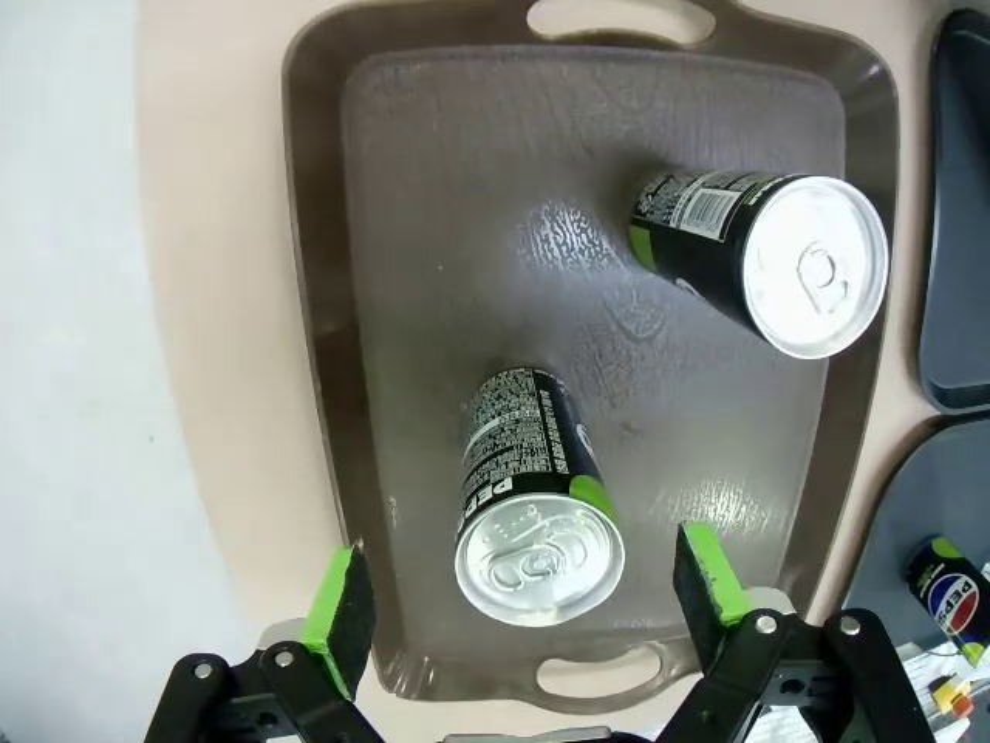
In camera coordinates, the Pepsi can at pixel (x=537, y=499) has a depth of 6.1 in.
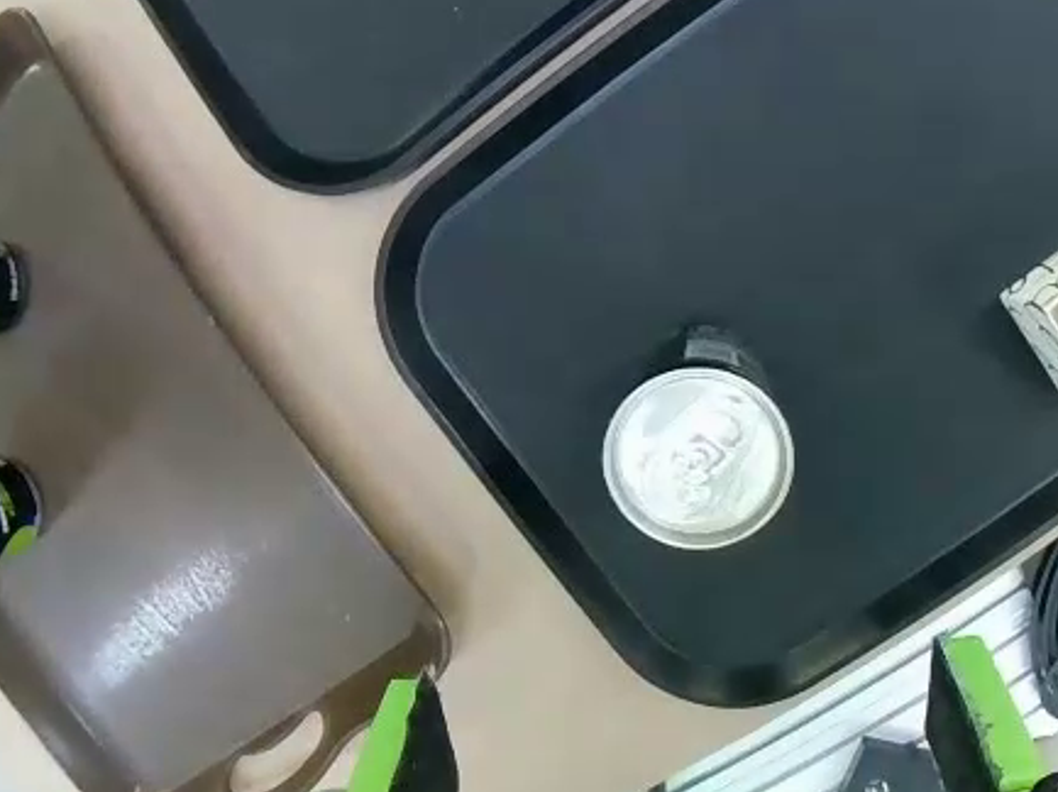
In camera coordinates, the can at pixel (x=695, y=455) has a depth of 9.9 in.
